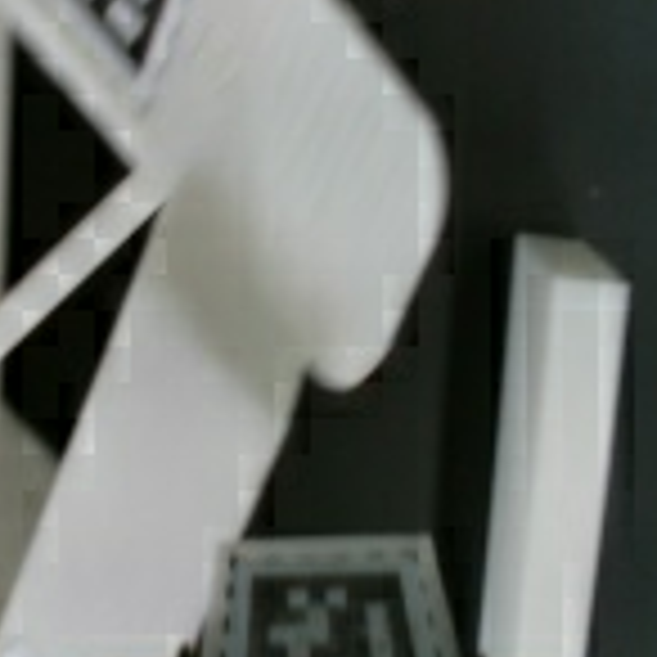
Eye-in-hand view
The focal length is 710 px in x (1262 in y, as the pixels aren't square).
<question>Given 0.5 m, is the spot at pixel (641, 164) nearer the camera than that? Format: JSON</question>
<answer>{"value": true}</answer>
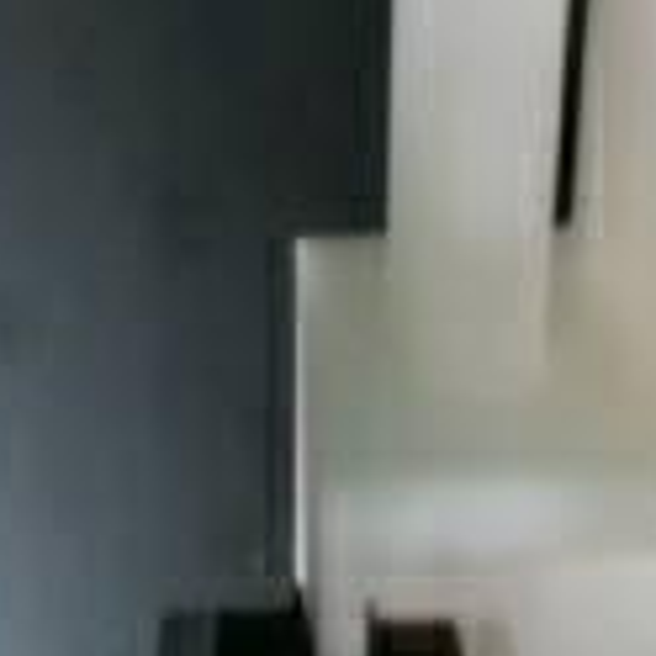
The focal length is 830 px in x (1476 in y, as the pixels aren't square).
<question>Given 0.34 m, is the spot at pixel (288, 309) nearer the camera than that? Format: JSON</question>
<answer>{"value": true}</answer>
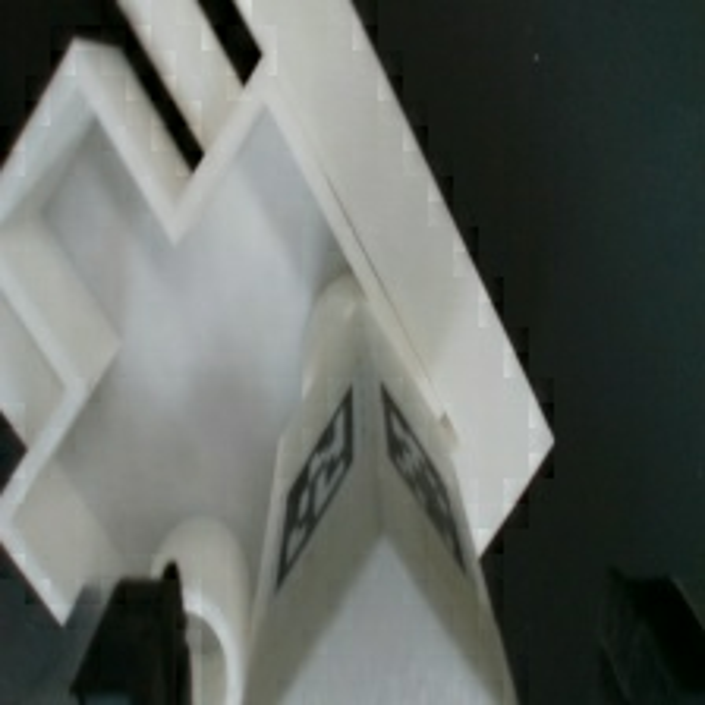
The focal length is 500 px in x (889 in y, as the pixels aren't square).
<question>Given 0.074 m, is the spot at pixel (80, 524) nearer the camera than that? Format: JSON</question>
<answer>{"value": false}</answer>
